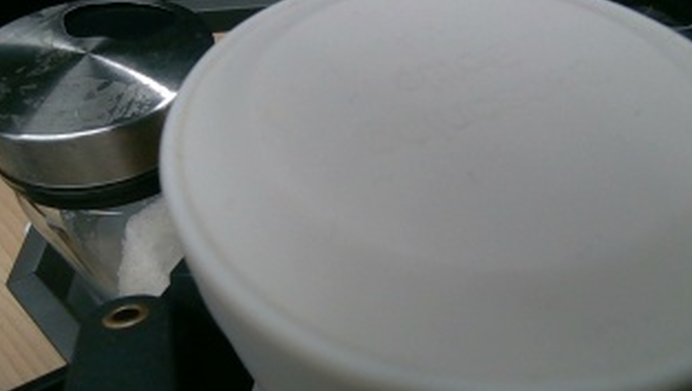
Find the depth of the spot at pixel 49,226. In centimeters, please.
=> It's 11.1 cm away.
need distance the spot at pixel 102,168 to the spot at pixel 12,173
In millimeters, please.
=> Just about 19 mm.
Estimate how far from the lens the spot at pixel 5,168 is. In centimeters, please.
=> Its depth is about 9.5 cm.
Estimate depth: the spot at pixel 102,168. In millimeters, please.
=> It's about 93 mm away.
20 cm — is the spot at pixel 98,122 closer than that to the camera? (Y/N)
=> Y.
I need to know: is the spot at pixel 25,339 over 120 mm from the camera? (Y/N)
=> Y.
